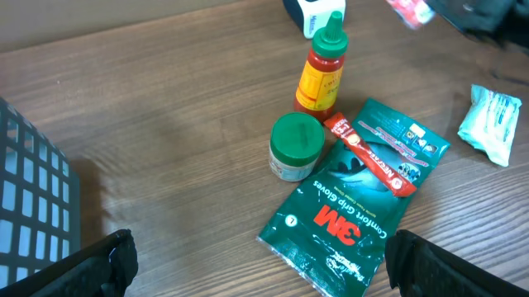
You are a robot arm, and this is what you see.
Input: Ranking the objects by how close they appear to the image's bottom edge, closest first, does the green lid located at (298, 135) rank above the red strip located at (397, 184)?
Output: no
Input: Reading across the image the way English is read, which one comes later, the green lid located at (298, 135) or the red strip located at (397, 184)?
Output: the red strip
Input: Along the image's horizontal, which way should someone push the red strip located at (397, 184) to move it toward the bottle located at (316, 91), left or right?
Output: left
